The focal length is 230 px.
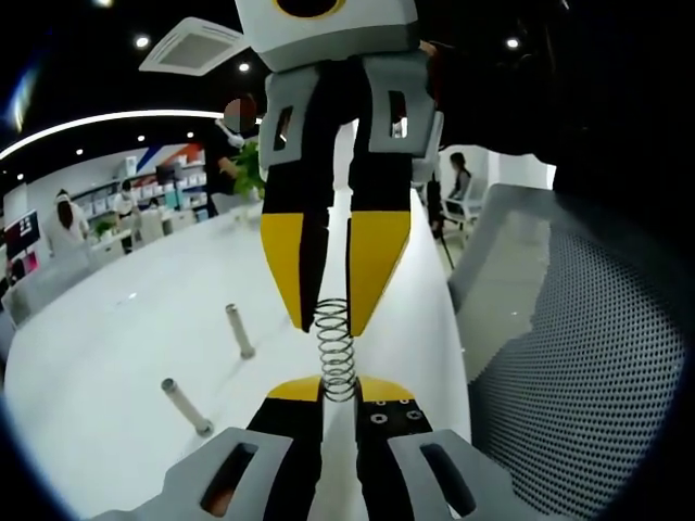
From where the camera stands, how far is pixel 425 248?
0.47 metres

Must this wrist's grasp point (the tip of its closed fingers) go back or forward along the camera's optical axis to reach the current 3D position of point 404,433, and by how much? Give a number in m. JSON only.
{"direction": "back", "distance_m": 0.057}

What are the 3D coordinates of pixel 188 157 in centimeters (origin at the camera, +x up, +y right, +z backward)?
(231.0, -329.4, -357.9)

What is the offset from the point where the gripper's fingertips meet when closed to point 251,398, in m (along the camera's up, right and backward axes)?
(-0.051, -0.083, -0.043)

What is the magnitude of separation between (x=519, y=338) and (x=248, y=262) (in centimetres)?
48.1

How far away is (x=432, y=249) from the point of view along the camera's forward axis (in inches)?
18.21

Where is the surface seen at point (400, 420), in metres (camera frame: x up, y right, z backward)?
(-0.054, 0.019, -0.067)

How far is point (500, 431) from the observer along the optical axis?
0.368 ft

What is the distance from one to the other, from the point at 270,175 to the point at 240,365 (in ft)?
0.61

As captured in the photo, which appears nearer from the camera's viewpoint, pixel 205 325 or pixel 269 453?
pixel 269 453

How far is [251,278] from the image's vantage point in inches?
15.13

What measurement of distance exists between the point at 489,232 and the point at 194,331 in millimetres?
414

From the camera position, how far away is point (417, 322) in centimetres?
24.6

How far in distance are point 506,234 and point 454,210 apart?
3351 millimetres

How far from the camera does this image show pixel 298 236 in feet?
0.28

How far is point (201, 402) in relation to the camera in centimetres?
14.7

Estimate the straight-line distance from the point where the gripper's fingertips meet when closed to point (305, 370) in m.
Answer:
0.09

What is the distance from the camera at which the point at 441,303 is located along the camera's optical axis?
277mm

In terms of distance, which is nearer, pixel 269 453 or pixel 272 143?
pixel 269 453

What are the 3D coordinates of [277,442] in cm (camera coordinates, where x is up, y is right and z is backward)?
(-5.0, -2.0, -5.0)

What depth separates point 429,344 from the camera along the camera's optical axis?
212 millimetres

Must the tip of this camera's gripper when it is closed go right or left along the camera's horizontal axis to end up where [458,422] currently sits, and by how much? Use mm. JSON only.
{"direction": "right", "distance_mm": 79}

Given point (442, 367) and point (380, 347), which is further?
point (380, 347)

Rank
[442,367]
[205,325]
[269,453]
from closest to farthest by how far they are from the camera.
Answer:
1. [269,453]
2. [442,367]
3. [205,325]

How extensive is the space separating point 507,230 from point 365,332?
0.718ft

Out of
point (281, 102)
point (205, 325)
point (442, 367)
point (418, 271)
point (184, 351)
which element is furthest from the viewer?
point (418, 271)

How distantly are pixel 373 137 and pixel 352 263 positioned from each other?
0.164 feet
